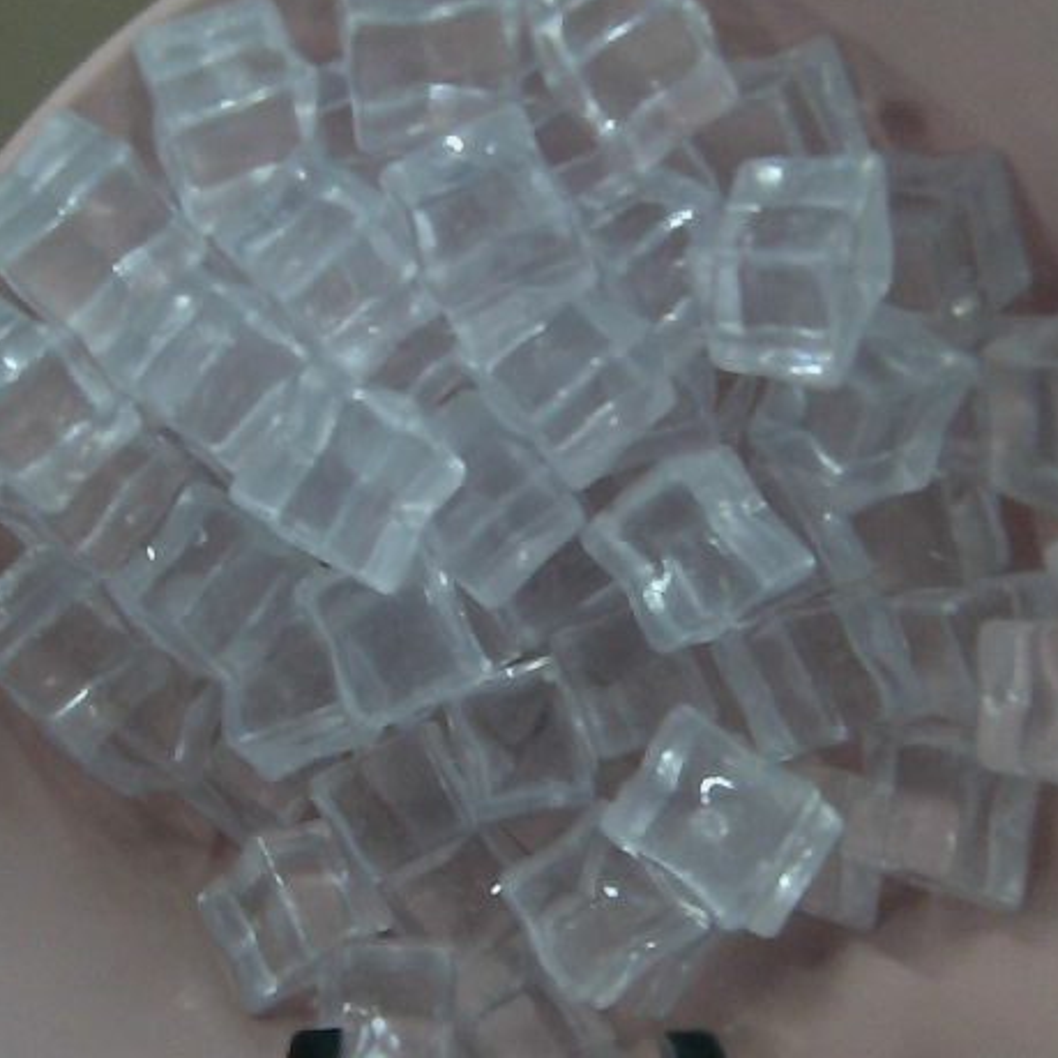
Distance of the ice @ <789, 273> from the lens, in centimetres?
15.1 centimeters
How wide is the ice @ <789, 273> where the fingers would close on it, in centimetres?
2.7 centimeters
